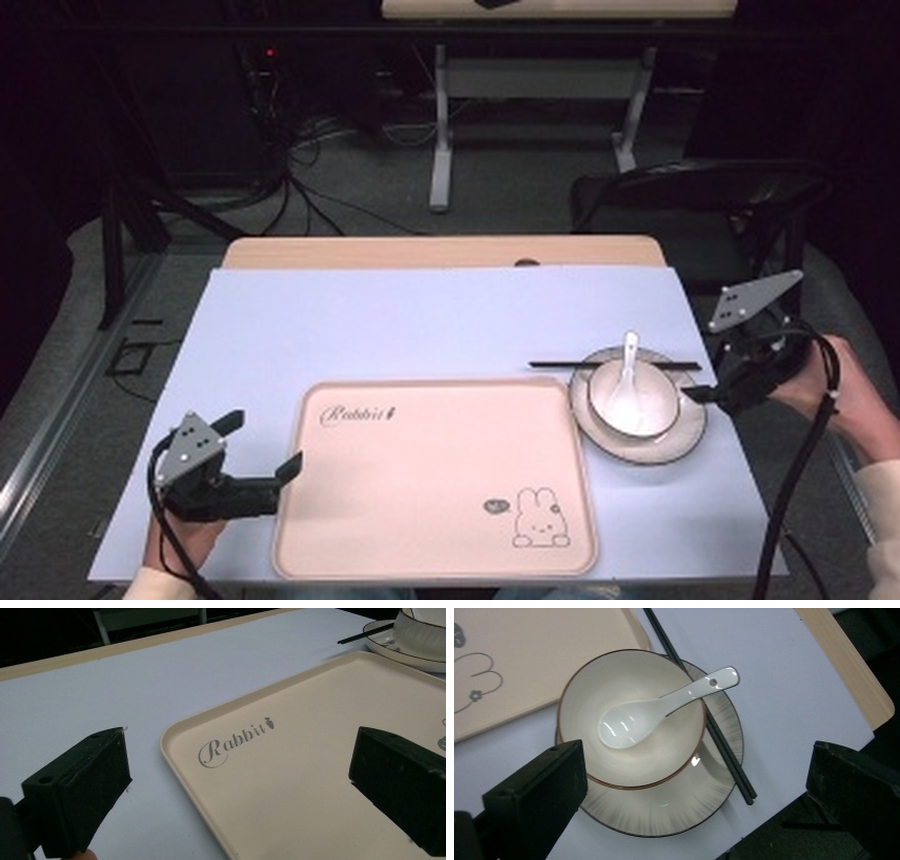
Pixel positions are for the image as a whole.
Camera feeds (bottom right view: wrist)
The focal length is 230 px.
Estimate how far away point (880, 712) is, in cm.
35.6
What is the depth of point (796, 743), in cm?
28.8
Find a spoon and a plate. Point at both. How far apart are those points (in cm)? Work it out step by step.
Spoon: pixel (658, 708), depth ≈ 20.5 cm
Plate: pixel (675, 811), depth ≈ 22.5 cm
Difference in the image plane ≈ 10.0 cm
Depth difference = 22.5 - 20.5 = 2.0 cm
Distance = √(difference in the image plane² + depth difference²) = √(10.0² + 2.0²) = 10.2 cm
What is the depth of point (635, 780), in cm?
20.6
